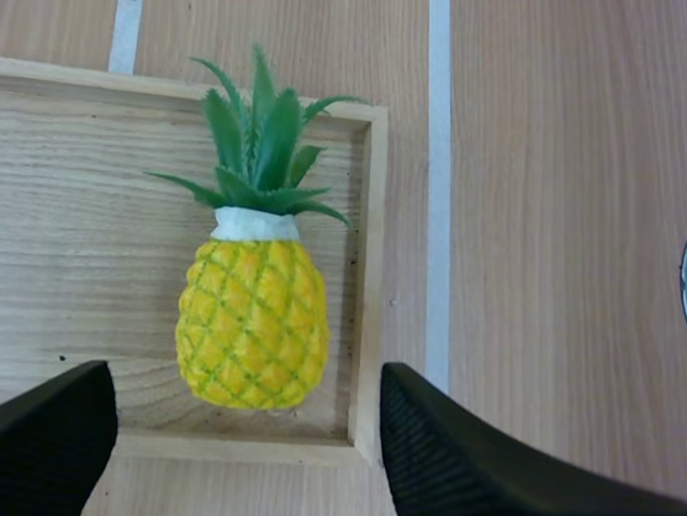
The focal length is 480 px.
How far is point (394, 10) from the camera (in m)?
0.258
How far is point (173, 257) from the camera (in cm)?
21.6
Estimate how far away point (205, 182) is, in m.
0.222
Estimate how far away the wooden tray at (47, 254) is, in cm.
20.1
